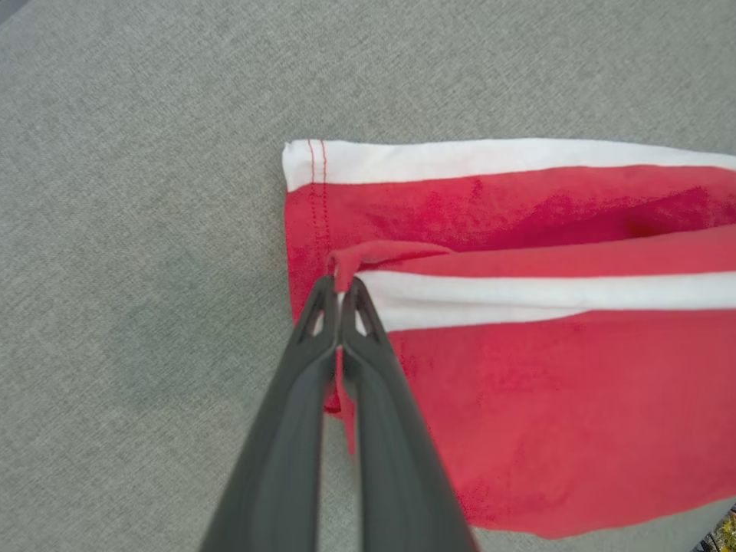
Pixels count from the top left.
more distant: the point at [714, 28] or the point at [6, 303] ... the point at [714, 28]
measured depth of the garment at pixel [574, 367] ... 7.2 inches
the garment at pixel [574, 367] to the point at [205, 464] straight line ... 6.7 inches
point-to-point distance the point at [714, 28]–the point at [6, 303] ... 14.4 inches
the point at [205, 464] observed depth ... 6.2 inches
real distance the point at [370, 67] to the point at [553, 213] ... 4.1 inches
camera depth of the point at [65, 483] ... 5.7 inches
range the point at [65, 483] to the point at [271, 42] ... 8.2 inches
